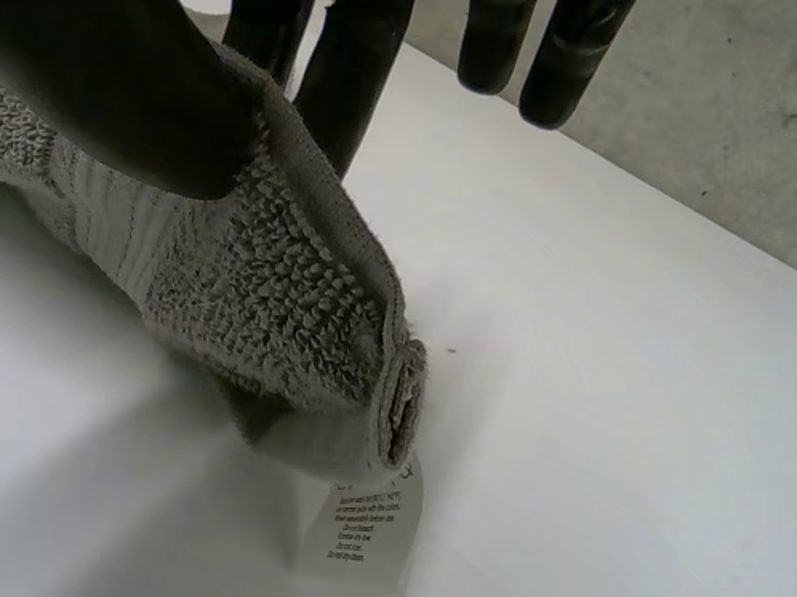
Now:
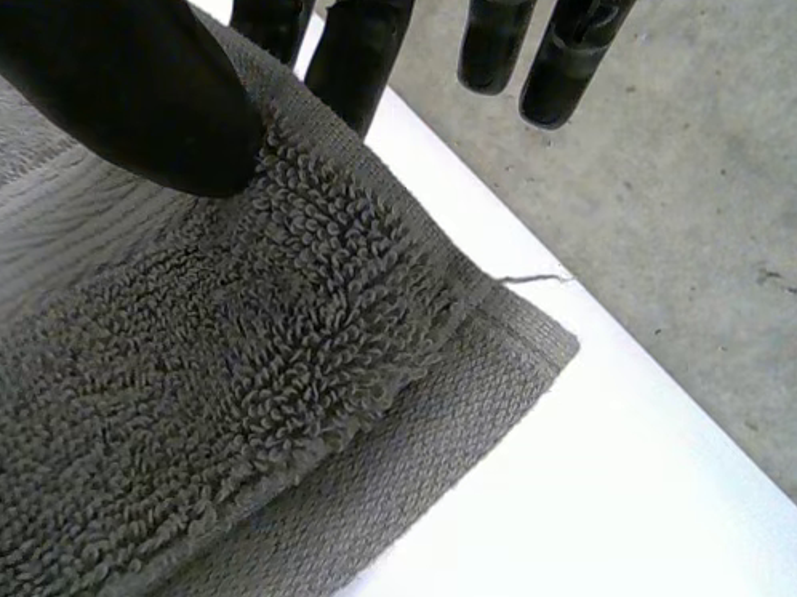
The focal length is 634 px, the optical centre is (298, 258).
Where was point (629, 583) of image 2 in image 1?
[749, 390]
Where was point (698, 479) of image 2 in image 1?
[775, 303]
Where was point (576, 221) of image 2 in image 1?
[608, 117]
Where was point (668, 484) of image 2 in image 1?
[752, 311]
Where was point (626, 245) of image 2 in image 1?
[658, 126]
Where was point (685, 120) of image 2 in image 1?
[685, 4]
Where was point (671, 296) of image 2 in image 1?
[708, 160]
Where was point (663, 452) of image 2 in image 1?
[740, 288]
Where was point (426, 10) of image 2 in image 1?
out of view
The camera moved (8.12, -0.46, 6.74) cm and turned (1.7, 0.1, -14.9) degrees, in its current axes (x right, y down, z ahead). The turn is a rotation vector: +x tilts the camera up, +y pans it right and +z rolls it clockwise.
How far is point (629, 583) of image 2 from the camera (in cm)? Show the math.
Same point in image 1: (749, 390)
Lens distortion: small
Corrected for the turn = (749, 390) rotated by (-1.7, -0.1, 14.9) degrees = (700, 522)
Parallax in x = 700 - 629 = 71 px
Pixels from centre = 700 - 298 = 402 px
Depth = (focal length × move right - pixels from centre × move ahead) / parallax = (634 × 8.12 - 402 × 6.74) / 71 = (5148.08 - 2709.48) / 71 = 2438.6 / 71 = 34.3 cm
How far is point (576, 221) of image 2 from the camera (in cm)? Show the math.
Same point in image 1: (608, 117)
Lens distortion: small
Corrected for the turn = (608, 117) rotated by (-1.7, -0.1, 14.9) degrees = (629, 220)
Parallax in x = 629 - 576 = 53 px
Pixels from centre = 629 - 298 = 331 px
Depth = (focal length × move right - pixels from centre × move ahead) / parallax = (634 × 8.12 - 331 × 6.74) / 53 = (5148.08 - 2230.94) / 53 = 2917.14 / 53 = 55.0 cm
